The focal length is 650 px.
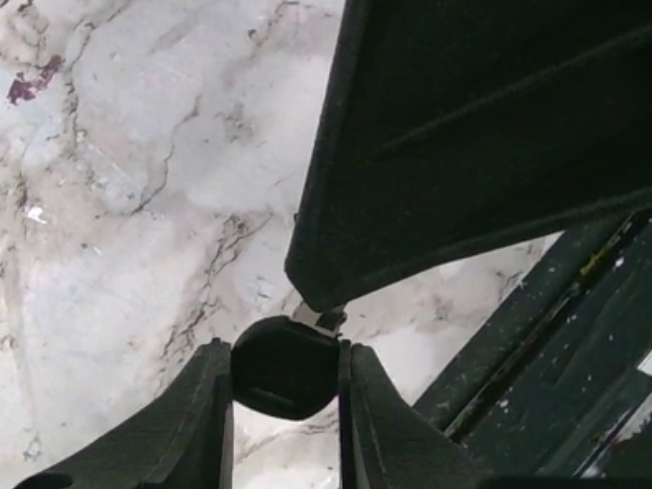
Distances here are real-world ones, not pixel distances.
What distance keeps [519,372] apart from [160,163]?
189mm

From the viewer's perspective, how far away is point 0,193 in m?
0.25

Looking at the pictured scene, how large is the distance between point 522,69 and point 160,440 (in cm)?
7.4

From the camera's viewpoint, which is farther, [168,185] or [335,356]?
[168,185]

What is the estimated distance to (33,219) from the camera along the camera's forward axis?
250 millimetres

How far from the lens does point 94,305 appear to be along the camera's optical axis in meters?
0.26

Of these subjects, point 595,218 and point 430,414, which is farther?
point 430,414

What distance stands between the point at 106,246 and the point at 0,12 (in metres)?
0.09

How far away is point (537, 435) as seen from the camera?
12.11 inches

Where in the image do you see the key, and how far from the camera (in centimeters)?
(284, 371), 14.6 centimeters

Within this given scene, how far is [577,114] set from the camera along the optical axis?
3.95 inches

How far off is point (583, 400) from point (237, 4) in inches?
9.49

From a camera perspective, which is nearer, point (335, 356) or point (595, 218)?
point (595, 218)

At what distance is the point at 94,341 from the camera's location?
0.26 m

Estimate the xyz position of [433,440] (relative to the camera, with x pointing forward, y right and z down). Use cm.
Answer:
(8.8, 1.5, 2.7)

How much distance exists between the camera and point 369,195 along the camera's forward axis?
11.5 cm

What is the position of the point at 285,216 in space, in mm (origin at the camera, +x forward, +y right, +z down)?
(272, -17, -11)

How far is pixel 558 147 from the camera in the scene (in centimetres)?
10.4
